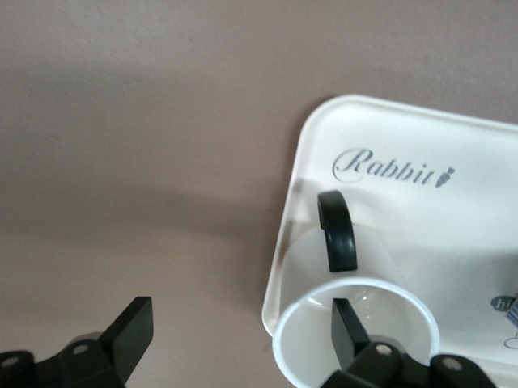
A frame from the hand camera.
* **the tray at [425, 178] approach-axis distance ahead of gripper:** 7.2 centimetres
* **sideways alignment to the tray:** right 13.0 centimetres
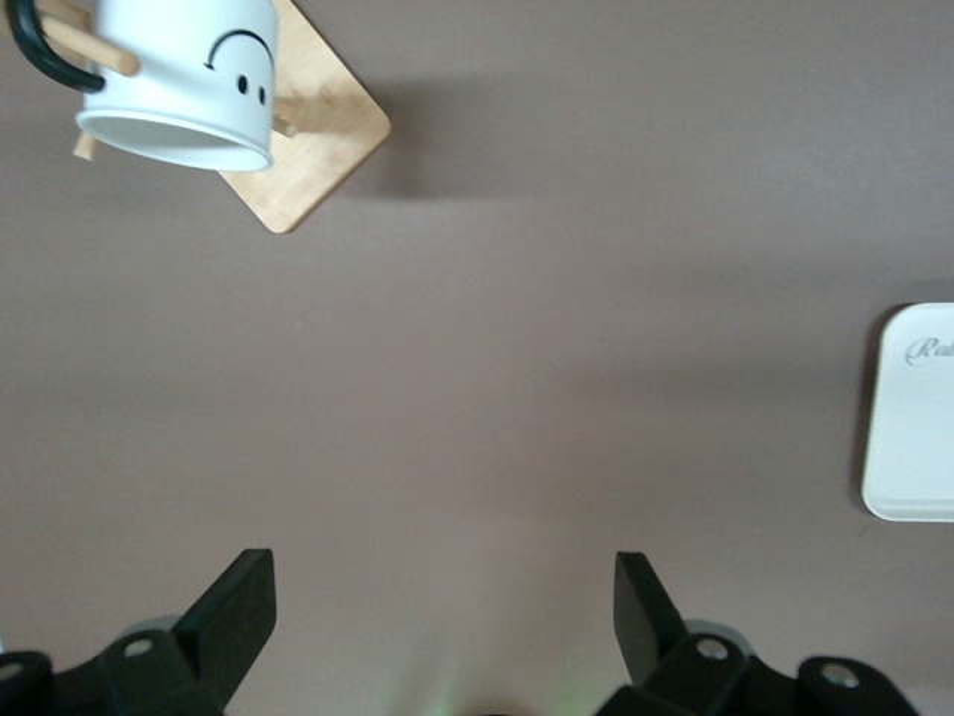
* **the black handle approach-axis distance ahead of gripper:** 10.9 centimetres
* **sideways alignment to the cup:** left 12.9 centimetres
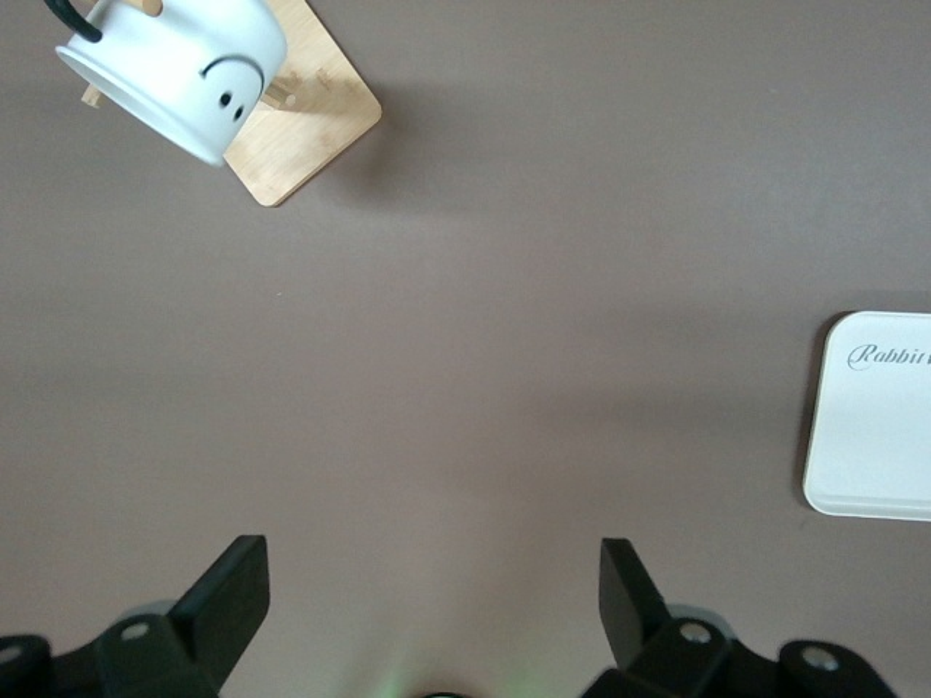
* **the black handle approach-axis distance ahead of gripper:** 12.7 centimetres
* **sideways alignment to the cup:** left 13.5 centimetres
